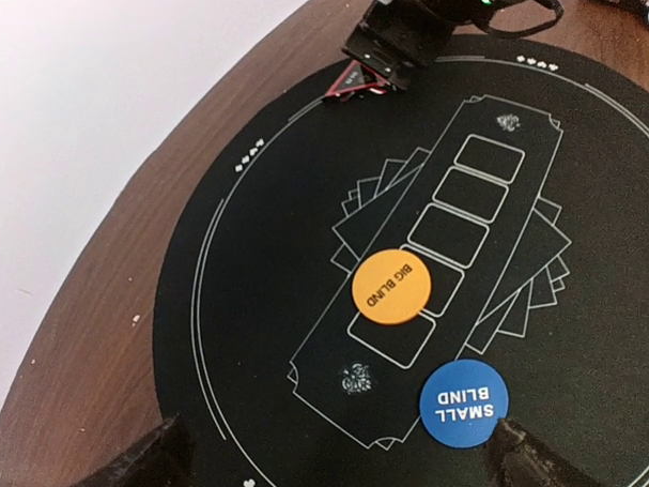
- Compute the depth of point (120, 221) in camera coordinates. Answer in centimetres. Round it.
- 38 cm
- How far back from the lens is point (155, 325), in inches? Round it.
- 11 in
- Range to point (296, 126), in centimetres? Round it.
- 33 cm
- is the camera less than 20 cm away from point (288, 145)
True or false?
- false
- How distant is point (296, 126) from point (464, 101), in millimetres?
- 155 mm
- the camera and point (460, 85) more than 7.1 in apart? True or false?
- true
